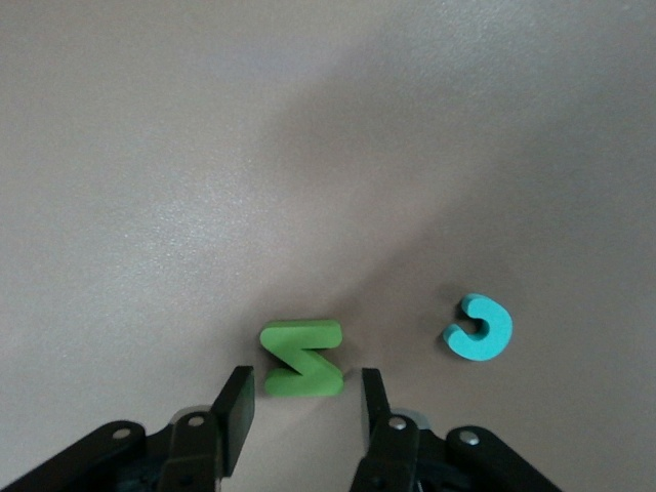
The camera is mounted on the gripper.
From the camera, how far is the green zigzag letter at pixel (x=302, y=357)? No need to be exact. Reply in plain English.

The depth of the green zigzag letter at pixel (x=302, y=357) is 15 cm.

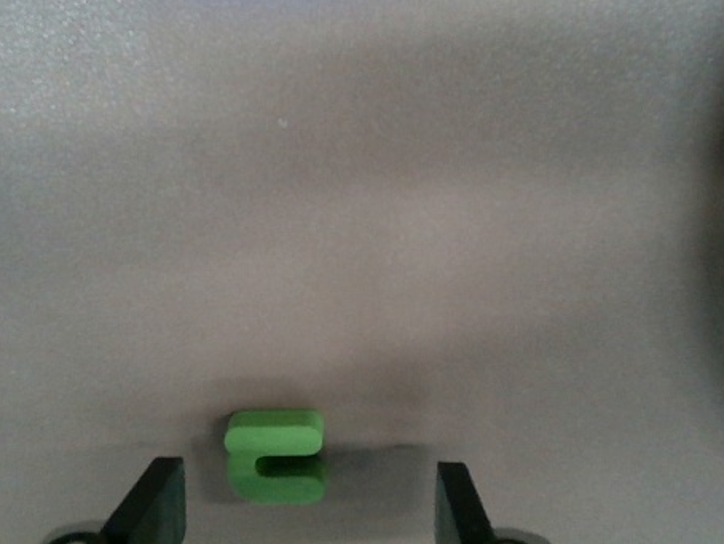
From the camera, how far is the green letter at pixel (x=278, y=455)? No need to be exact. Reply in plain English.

The depth of the green letter at pixel (x=278, y=455) is 16 cm.

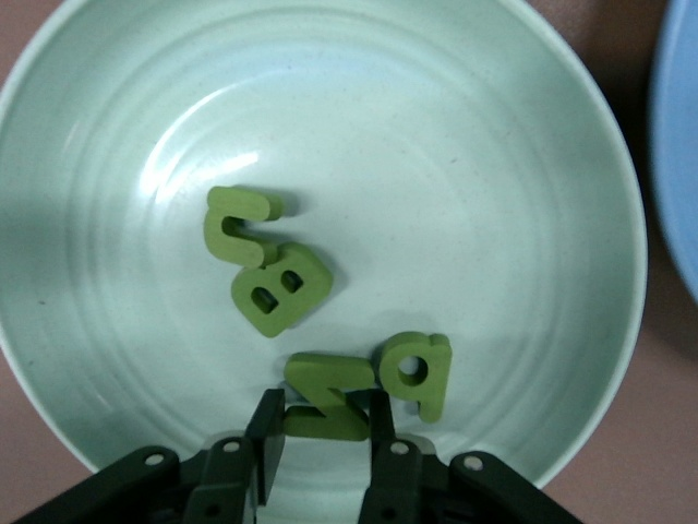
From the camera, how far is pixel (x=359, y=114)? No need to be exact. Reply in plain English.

The depth of pixel (x=359, y=114) is 13 cm.

